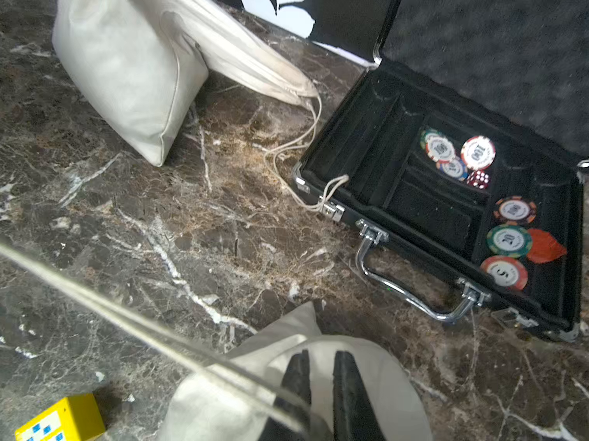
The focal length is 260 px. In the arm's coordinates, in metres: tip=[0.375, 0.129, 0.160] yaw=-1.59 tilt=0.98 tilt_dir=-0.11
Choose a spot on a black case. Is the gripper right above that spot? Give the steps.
Black case: at (522, 60)
Spot straight below the gripper: (295, 367)
Gap right in the picture: about 0.231 m
Gap up in the picture: about 0.284 m
Picture right, in the arm's axes = (cos(yaw), sin(yaw)) = (cos(-1.59), sin(-1.59)) = (-0.019, -1.000)
Picture up, in the arm's axes = (-sin(yaw), cos(yaw)) = (1.000, -0.019)
Move = gap right * picture right + gap up * picture up = 0.231 * (-0.019, -1.000) + 0.284 * (1.000, -0.019) = (0.280, -0.236) m
New position = tip + move = (0.375, 0.129) + (0.280, -0.236) = (0.655, -0.107) m
Distance to move = sqrt(0.280^2 + (-0.236)^2) = 0.366 m
Lined up (within 0.02 m)? 0.366 >= 0.02, so no
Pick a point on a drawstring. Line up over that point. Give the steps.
Drawstring: at (293, 145)
Spot straight below the gripper: (295, 367)
Gap right in the picture: about -0.016 m
Gap up in the picture: about 0.223 m
Picture right, in the arm's axes = (cos(yaw), sin(yaw)) = (cos(-1.59), sin(-1.59)) = (-0.019, -1.000)
Picture up, in the arm's axes = (-sin(yaw), cos(yaw)) = (1.000, -0.019)
Move = gap right * picture right + gap up * picture up = -0.016 * (-0.019, -1.000) + 0.223 * (1.000, -0.019) = (0.223, 0.012) m
New position = tip + move = (0.375, 0.129) + (0.223, 0.012) = (0.598, 0.141) m
Distance to move = sqrt(0.223^2 + 0.012^2) = 0.223 m
Lined up to begin with (within 0.02 m)? 0.223 >= 0.02, so no
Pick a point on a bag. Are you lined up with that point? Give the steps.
Bag: at (142, 33)
Spot straight below the gripper: (295, 367)
Gap right in the picture: about -0.149 m
Gap up in the picture: about 0.227 m
Picture right, in the arm's axes = (cos(yaw), sin(yaw)) = (cos(-1.59), sin(-1.59)) = (-0.019, -1.000)
Picture up, in the arm's axes = (-sin(yaw), cos(yaw)) = (1.000, -0.019)
Move = gap right * picture right + gap up * picture up = -0.149 * (-0.019, -1.000) + 0.227 * (1.000, -0.019) = (0.230, 0.145) m
New position = tip + move = (0.375, 0.129) + (0.230, 0.145) = (0.605, 0.274) m
Distance to move = sqrt(0.230^2 + 0.145^2) = 0.272 m
Lined up (within 0.02 m)? 0.272 >= 0.02, so no
